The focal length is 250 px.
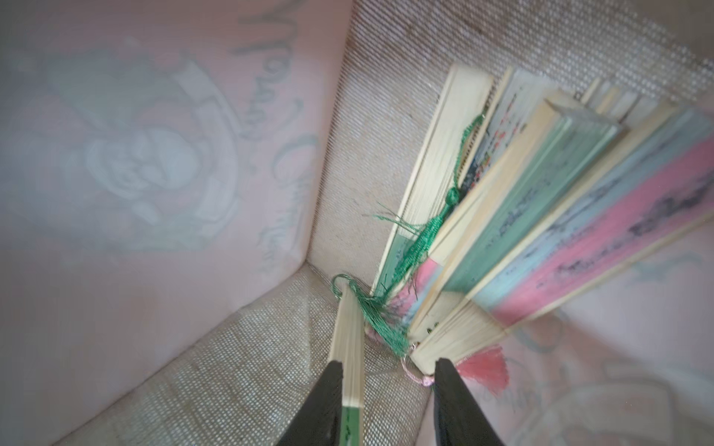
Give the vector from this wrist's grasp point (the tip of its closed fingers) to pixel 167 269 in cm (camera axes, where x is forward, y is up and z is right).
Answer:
(7.6, 2.3, -13.4)

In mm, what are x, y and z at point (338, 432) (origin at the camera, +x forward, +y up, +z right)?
(82, -63, -8)

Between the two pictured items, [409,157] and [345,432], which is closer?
[345,432]

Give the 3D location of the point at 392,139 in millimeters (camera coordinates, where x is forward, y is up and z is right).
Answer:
(195, 63, 24)

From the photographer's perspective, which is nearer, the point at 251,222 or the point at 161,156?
the point at 161,156

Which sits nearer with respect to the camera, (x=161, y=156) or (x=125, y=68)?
(x=125, y=68)

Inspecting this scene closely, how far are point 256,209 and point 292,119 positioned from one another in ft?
0.23

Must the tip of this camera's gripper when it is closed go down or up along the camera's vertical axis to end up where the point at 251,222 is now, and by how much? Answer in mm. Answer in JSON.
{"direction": "up", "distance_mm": 54}

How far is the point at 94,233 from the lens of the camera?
0.13 meters

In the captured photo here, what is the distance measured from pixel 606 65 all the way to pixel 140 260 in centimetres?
27.5

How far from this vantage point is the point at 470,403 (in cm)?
6.9

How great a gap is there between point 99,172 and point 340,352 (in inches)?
7.01

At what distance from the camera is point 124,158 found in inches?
4.70

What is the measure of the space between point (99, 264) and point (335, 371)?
0.487 feet

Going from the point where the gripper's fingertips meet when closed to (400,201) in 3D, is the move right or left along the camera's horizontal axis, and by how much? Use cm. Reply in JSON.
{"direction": "right", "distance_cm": 3.2}

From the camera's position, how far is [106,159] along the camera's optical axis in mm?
115

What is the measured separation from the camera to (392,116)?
0.19m

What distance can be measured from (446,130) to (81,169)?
0.625 feet

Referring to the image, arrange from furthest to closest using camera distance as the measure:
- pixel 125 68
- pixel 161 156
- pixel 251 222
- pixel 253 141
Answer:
pixel 251 222, pixel 253 141, pixel 161 156, pixel 125 68

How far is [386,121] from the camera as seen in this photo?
19.1 cm

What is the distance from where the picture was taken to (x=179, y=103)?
0.12 meters

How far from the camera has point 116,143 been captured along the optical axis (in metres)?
0.11

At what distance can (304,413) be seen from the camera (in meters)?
0.07

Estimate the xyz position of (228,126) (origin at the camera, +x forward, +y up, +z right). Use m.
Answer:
(0.146, 0.055, -0.078)

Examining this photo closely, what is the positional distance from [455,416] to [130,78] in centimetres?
16.9

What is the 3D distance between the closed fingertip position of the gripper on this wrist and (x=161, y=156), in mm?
140

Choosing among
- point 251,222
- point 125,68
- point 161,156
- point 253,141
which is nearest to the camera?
point 125,68
